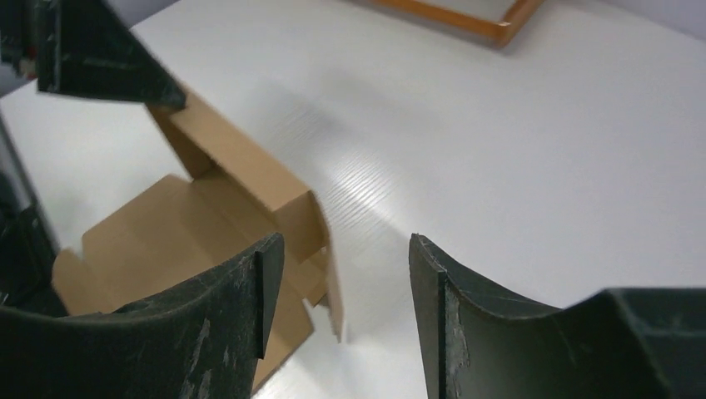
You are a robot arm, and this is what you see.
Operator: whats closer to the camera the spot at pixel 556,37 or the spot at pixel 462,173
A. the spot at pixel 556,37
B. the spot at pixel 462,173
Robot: B. the spot at pixel 462,173
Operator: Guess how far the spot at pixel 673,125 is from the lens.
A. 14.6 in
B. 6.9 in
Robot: A. 14.6 in
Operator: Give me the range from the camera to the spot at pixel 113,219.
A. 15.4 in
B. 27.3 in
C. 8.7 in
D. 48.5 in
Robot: A. 15.4 in
